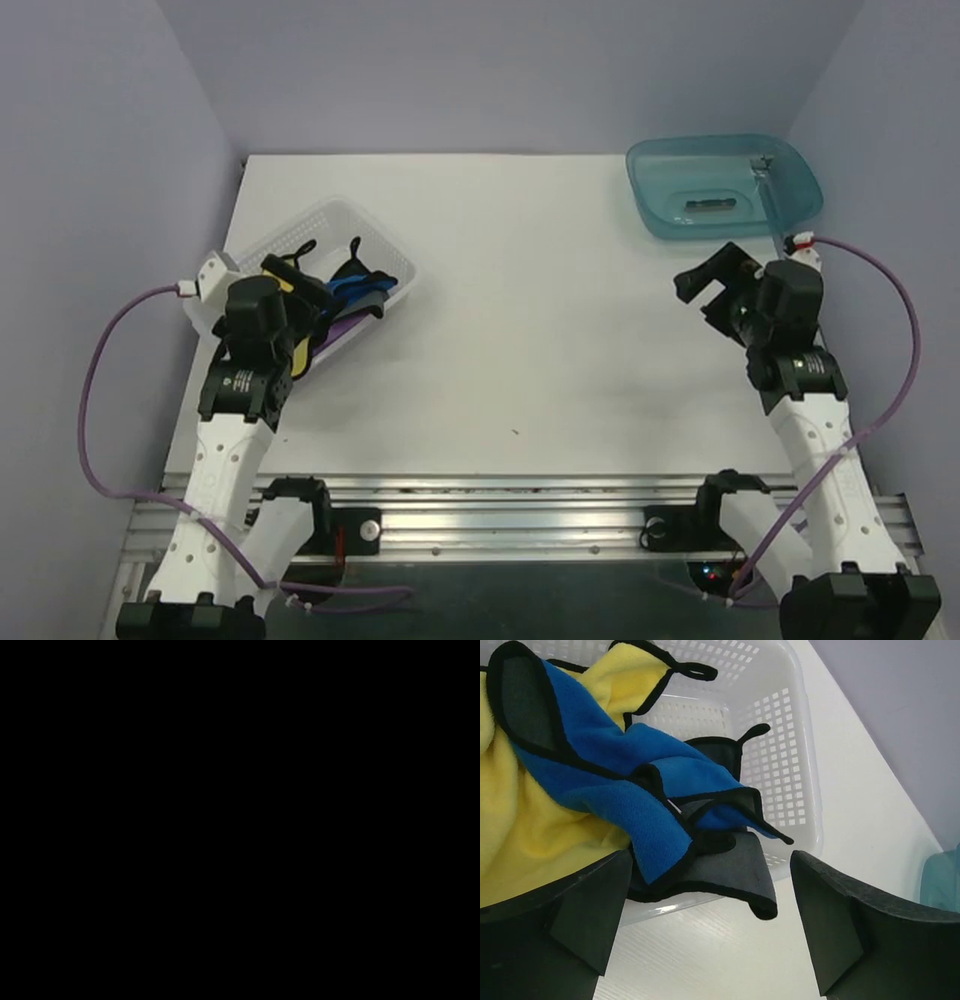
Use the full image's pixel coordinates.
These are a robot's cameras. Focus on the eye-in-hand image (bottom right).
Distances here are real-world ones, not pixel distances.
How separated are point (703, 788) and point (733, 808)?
0.034m

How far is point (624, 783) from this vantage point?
0.221m

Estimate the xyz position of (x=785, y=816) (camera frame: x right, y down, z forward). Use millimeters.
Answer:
(76, -9, 353)

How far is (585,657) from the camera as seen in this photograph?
272 millimetres

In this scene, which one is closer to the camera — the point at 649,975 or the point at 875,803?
the point at 649,975

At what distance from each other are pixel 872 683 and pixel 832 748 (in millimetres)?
137

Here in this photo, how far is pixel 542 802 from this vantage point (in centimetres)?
24.5

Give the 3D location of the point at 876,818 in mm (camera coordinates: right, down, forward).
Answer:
(311, -11, 585)

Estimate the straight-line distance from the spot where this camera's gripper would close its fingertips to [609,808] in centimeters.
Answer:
9.7

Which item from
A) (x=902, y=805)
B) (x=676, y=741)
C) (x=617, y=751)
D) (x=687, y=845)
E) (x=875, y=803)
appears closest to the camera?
(x=687, y=845)

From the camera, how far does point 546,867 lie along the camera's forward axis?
0.224 meters

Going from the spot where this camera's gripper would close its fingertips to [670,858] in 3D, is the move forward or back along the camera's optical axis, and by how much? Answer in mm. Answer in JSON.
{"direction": "forward", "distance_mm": 44}

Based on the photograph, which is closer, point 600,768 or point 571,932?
point 571,932

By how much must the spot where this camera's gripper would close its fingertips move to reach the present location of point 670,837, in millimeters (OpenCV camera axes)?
(-28, -7, 47)

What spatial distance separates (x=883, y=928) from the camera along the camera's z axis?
0.067 metres

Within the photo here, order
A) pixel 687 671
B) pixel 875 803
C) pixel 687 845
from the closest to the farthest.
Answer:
pixel 687 845 → pixel 687 671 → pixel 875 803

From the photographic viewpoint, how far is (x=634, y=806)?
0.202m

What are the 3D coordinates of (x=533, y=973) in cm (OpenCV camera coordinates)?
(-4.8, 3.8, 7.4)

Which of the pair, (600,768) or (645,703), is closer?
(600,768)

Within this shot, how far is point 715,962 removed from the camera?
366mm

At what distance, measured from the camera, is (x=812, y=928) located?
0.393ft

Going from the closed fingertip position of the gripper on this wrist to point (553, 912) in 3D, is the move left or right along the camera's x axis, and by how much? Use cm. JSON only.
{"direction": "left", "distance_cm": 4.2}

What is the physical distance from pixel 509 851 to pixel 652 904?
5.09 inches

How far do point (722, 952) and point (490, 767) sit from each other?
31.2 centimetres

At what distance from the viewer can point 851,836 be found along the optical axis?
534mm

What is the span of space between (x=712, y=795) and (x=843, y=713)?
40.9cm

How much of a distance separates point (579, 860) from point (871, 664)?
541 millimetres
